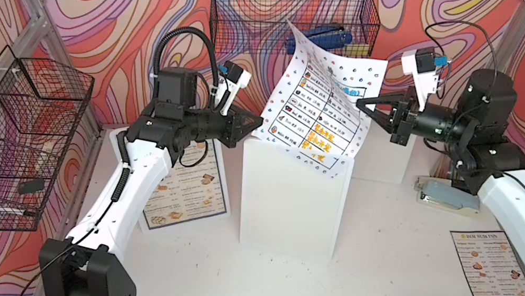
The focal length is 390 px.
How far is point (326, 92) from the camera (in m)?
0.76
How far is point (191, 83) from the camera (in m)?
0.64
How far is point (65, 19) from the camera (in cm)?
98.4
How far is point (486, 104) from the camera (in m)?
0.54
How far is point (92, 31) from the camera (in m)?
1.01
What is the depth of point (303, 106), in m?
0.78
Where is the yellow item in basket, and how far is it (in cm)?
(355, 48), 85.6 cm
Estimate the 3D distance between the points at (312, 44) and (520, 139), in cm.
70.5
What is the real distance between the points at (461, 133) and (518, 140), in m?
0.54
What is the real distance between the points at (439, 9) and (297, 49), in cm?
47.7
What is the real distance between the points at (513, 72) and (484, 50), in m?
0.10
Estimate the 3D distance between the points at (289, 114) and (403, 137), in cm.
23.8
